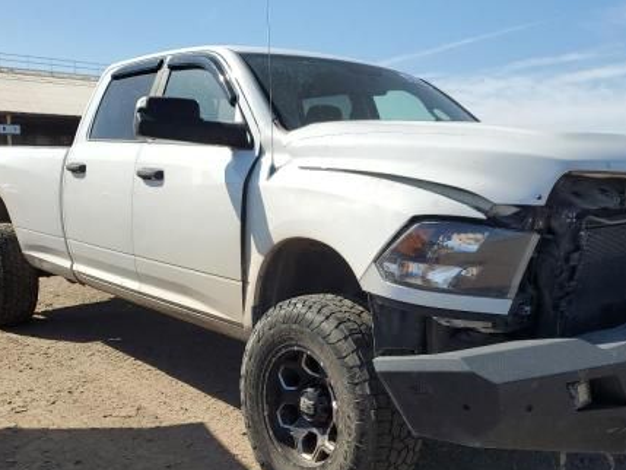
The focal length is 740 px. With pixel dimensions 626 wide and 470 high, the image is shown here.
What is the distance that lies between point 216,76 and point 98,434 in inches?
77.9

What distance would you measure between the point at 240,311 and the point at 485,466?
1383mm

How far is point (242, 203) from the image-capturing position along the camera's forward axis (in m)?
3.45

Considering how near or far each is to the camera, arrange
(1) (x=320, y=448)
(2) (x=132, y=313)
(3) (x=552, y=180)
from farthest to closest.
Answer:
(2) (x=132, y=313)
(1) (x=320, y=448)
(3) (x=552, y=180)

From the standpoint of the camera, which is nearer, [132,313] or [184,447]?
[184,447]

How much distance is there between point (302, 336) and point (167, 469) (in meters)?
1.11

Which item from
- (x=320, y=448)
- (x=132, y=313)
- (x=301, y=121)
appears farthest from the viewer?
(x=132, y=313)

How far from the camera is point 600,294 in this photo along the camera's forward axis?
2.73 metres

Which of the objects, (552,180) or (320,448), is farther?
(320,448)

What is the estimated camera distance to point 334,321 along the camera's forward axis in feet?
9.21

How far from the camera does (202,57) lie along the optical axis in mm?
4226

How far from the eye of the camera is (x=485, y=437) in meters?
2.35

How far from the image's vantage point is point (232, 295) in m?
3.57

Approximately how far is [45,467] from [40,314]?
356 centimetres

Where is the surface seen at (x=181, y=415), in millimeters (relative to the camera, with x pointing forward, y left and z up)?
(4188, 737, -1015)

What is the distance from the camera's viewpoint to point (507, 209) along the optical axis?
8.07 ft

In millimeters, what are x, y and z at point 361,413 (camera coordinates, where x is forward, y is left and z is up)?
(2666, -175, -651)

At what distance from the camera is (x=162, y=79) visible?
454 centimetres

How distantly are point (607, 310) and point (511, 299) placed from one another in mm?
590

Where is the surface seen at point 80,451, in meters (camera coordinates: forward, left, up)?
(3.68, 1.14, -1.07)

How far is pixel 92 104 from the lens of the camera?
5257 millimetres

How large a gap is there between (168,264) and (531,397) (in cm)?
231
